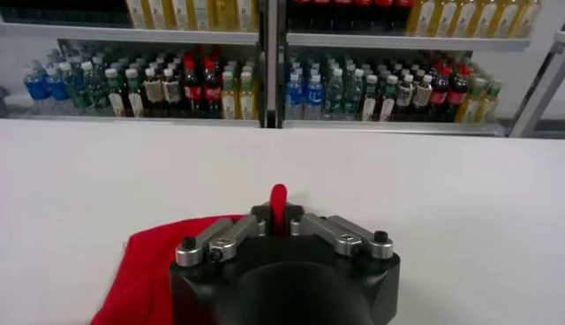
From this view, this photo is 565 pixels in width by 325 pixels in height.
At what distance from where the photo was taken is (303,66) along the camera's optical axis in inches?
48.13

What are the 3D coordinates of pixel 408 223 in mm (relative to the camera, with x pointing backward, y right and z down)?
(-222, 93, 44)

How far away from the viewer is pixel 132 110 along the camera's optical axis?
1.159 metres

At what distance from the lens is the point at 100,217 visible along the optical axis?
0.706 ft

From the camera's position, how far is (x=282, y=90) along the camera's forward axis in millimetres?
1068

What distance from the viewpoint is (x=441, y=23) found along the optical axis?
1.013 metres

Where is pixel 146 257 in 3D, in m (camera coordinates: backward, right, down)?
(-0.190, -0.091, 0.060)

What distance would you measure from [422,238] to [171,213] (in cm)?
18.7

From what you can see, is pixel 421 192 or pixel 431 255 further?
pixel 421 192

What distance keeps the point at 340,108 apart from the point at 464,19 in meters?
0.517

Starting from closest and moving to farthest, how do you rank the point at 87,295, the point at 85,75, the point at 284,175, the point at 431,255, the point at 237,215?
the point at 87,295
the point at 431,255
the point at 237,215
the point at 284,175
the point at 85,75

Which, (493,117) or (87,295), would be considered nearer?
(87,295)

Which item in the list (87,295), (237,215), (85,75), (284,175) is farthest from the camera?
(85,75)

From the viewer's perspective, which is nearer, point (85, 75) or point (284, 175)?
point (284, 175)

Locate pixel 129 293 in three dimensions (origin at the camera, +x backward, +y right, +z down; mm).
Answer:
(-168, -91, 74)

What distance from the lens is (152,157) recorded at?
0.905 ft

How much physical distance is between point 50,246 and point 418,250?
24.9 centimetres

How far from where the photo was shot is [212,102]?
3.757 feet

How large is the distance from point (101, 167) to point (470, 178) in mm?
337

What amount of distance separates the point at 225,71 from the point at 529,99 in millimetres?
1112

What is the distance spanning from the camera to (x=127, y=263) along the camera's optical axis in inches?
7.31

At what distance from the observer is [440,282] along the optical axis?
0.603ft

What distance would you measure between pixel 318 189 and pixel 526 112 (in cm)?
115.8
